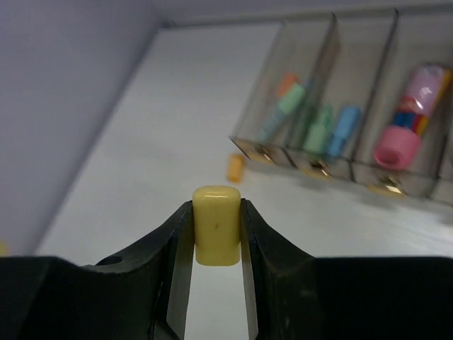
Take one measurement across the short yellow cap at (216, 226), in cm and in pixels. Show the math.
True size ≈ 4.0 cm
Endpoints: (216, 185), (216, 265)
Size in the image = 265 − 185 = 80 px
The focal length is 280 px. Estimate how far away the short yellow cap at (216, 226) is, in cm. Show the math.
Depth = focal length × true size / size in the image = 280 × 4.0 / 80 = 14.0 cm
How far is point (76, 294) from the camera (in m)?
0.04
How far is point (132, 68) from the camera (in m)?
0.69
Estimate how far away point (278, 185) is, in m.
0.40
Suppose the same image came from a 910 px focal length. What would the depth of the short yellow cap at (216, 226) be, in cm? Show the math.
Depth = focal length × true size / size in the image = 910 × 4.0 / 80 = 45.5 cm
